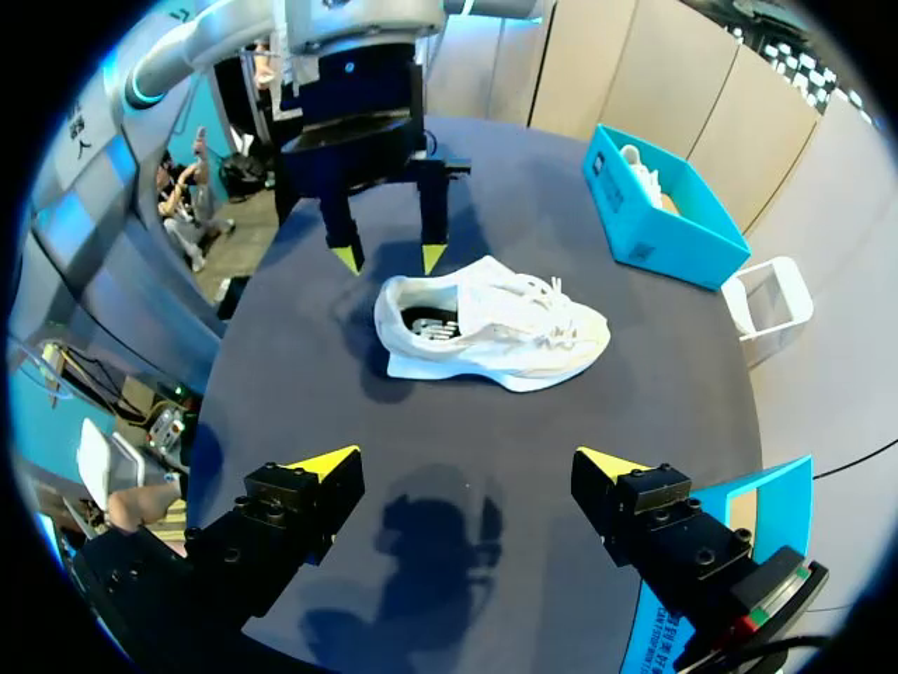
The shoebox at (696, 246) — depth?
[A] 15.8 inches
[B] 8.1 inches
[A] 15.8 inches
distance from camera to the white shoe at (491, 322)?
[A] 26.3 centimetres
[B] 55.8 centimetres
[A] 26.3 centimetres
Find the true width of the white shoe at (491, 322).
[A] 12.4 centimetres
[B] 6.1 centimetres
[A] 12.4 centimetres
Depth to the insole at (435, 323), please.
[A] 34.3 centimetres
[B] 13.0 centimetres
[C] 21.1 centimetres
[A] 34.3 centimetres
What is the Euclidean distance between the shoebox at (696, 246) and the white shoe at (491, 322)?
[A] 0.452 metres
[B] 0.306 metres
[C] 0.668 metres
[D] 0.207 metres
[A] 0.452 metres
